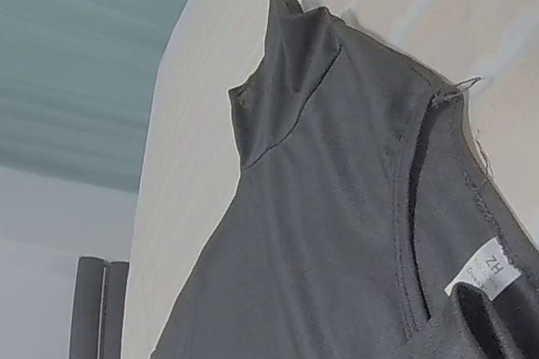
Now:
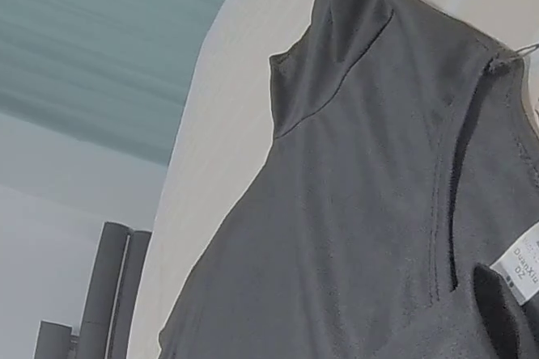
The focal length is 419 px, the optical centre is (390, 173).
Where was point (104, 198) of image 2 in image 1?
[77, 233]
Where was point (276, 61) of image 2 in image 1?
[235, 93]
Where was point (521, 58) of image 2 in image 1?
[460, 92]
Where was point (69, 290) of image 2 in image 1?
[53, 330]
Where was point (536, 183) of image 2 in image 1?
[481, 208]
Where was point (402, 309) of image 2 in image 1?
[377, 327]
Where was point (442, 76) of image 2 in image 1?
[391, 112]
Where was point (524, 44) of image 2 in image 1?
[463, 78]
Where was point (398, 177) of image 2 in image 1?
[361, 206]
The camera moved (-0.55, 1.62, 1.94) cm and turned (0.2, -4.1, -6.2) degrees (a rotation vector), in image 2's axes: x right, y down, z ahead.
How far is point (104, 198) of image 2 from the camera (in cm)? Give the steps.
In image 1: (77, 233)
Lens distortion: too large to triangulate
Depth by eye ≈ 217.3 cm
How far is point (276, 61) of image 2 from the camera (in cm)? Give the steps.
In image 1: (235, 93)
Lens distortion: too large to triangulate
Depth by eye ≈ 39.0 cm
